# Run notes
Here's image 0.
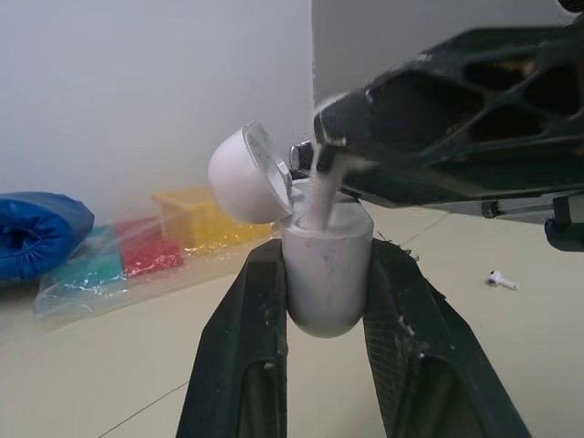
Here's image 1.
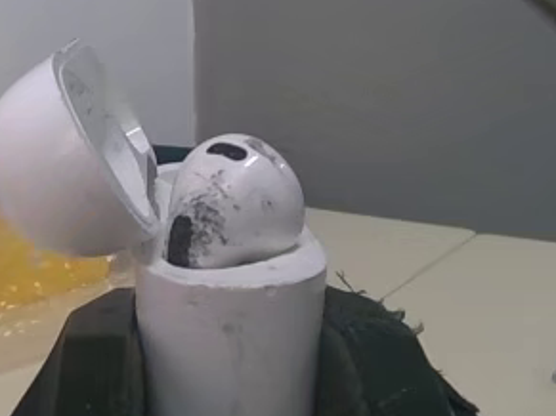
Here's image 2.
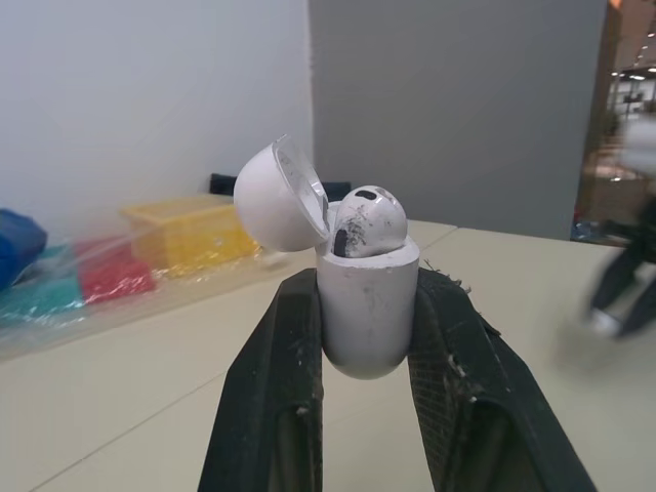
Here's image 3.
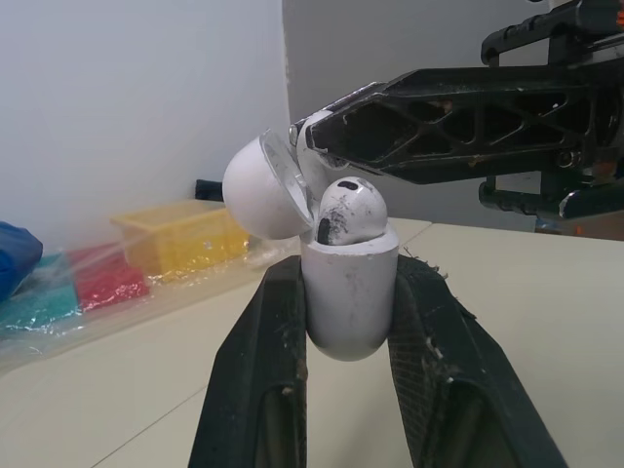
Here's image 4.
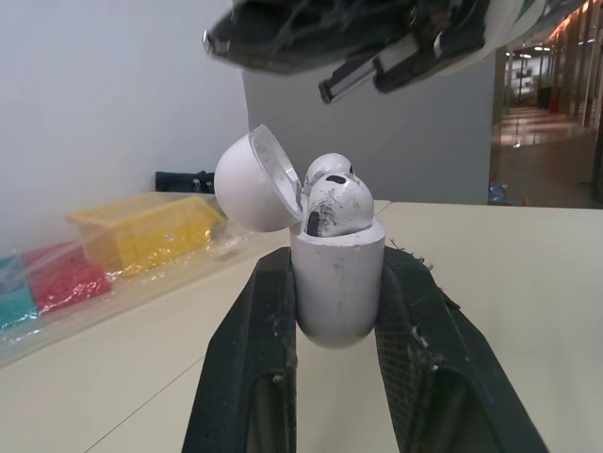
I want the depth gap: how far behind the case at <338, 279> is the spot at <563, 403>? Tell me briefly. 5.4 inches, approximately.
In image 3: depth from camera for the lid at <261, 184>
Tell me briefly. Depth: 2.9 inches.
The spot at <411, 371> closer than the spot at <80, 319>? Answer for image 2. Yes.
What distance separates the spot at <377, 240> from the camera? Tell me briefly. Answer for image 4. Estimated at 3.0 inches.
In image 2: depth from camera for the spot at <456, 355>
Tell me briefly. Approximately 2.5 inches.
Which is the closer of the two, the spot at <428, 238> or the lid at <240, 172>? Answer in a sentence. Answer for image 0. The closer one is the lid at <240, 172>.
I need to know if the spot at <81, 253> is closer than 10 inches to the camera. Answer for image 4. No.
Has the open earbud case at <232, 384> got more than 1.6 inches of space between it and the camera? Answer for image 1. Yes.
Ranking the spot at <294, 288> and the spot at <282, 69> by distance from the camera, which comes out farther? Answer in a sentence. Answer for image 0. The spot at <282, 69> is farther.
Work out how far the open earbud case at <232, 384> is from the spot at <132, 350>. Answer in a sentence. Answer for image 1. That's roughly 0.4 inches.
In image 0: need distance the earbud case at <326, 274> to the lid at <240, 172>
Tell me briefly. approx 1.1 inches
